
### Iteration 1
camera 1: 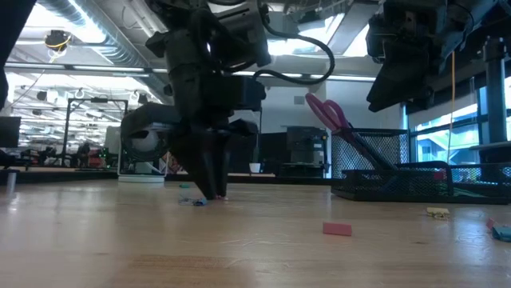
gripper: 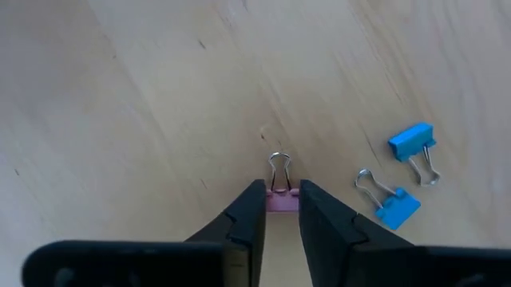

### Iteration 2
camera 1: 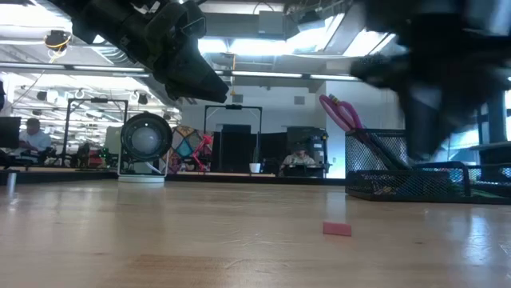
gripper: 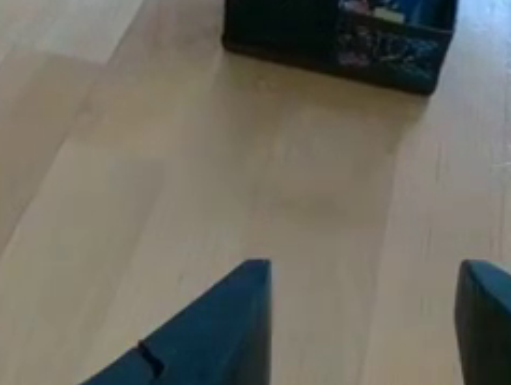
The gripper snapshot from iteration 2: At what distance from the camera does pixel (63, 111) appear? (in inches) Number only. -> 12
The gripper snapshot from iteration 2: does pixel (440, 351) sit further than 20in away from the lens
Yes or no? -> No.
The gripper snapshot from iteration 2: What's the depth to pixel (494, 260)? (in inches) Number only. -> 11
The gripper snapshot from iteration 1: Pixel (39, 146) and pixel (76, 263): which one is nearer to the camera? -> pixel (76, 263)
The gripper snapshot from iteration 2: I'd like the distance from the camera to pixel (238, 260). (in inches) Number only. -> 11
